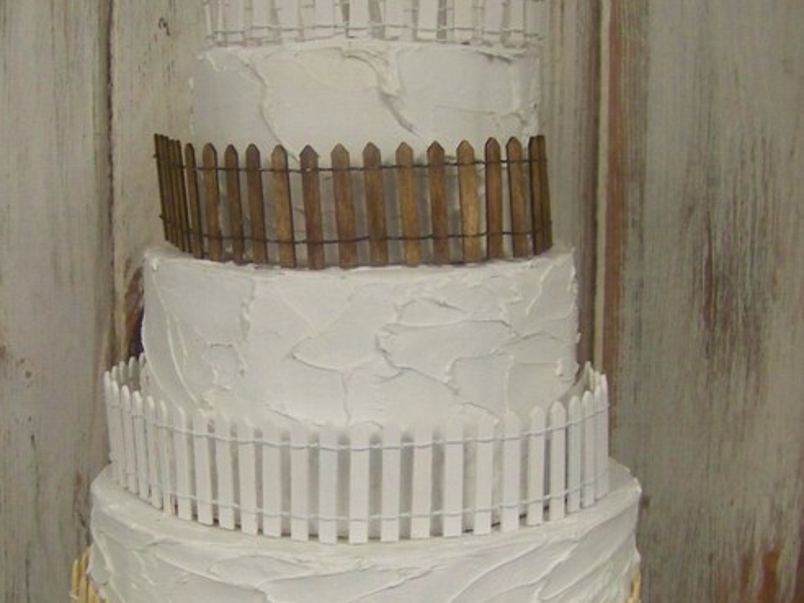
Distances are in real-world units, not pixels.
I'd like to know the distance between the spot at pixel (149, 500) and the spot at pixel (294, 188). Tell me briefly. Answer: They're about 16.4cm apart.
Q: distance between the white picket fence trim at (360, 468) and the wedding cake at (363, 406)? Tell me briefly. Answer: About 2.9cm, straight-line.
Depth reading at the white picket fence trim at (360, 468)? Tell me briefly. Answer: Around 91.6cm.
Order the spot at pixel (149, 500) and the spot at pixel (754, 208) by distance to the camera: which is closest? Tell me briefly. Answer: The spot at pixel (149, 500) is in front.
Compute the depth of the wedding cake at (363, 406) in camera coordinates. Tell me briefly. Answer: Close to 92.5cm.
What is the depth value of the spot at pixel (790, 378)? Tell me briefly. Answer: The camera is 121.2cm from the spot at pixel (790, 378).
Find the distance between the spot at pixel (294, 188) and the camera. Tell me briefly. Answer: That's 93.8cm.
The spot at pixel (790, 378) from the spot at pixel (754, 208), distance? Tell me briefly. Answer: roughly 10.3cm
